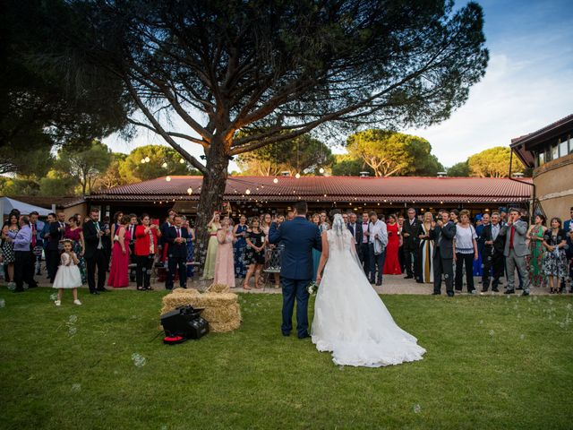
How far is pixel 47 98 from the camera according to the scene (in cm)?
1412

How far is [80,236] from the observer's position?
10078 mm

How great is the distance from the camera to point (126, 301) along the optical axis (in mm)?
7945

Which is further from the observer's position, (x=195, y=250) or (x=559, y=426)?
(x=195, y=250)

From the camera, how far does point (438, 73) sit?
1202 cm

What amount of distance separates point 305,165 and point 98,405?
33.2 metres

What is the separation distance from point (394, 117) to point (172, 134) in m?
7.15

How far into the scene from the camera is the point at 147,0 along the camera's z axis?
9.52m

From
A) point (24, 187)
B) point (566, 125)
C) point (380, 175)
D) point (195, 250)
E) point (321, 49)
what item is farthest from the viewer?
point (24, 187)

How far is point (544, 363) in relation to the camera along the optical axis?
445 cm

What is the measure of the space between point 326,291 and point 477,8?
10155mm

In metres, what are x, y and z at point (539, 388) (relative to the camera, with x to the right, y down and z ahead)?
(2.33, 1.60, 3.75)

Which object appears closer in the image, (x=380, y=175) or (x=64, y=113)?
(x=64, y=113)

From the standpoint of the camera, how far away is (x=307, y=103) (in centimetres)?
1356

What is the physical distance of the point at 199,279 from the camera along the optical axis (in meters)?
11.5

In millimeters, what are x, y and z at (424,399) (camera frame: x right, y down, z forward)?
(1189, 1581, 3494)

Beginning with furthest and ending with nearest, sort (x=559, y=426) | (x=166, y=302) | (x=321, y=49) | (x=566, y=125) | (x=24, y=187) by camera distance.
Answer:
(x=24, y=187) > (x=566, y=125) > (x=321, y=49) > (x=166, y=302) > (x=559, y=426)

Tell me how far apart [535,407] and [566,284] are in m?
7.93

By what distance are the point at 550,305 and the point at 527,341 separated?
3.07 m

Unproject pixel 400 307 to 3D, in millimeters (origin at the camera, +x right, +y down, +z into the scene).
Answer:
(2123, 1724, 7562)

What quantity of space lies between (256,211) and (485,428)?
19880 millimetres

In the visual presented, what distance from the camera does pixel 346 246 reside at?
5742mm

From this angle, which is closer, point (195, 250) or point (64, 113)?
point (195, 250)
